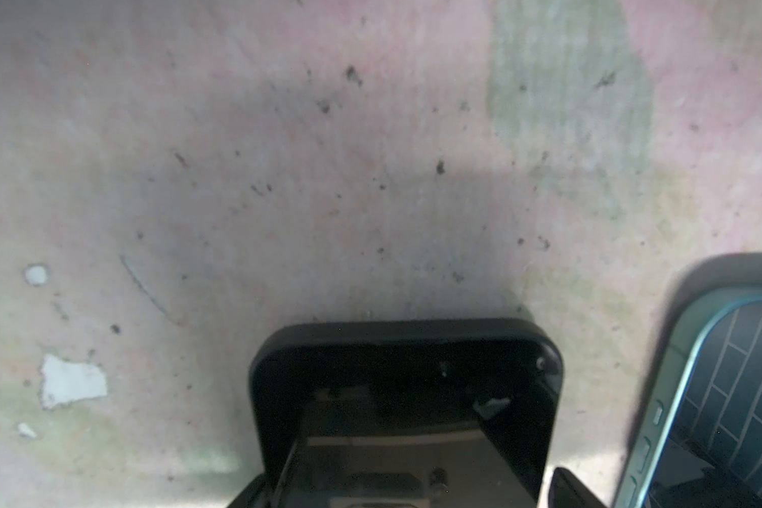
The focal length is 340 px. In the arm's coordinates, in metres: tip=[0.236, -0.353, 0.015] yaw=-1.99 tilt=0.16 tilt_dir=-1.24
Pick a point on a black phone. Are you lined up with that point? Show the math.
Black phone: pixel (406, 418)
Spot straight below the gripper: (413, 474)
Error right in the image ≈ -0.002 m
Error up in the image ≈ 0.024 m
Image right, in the arm's axes = (cos(yaw), sin(yaw)) = (cos(-1.99), sin(-1.99)) = (-0.407, -0.913)
Image up, in the arm's axes = (-sin(yaw), cos(yaw)) = (0.913, -0.407)
Move = error right · image right + error up · image up = -0.002 · (-0.407, -0.913) + 0.024 · (0.913, -0.407) = (0.023, -0.008) m
Target = tip + move = (0.236, -0.353) + (0.023, -0.008) = (0.259, -0.361) m
Distance to move = √(0.023² + (-0.008)²) = 0.024 m
Lined up (within 0.02 m)? 0.024 ≥ 0.02, so no
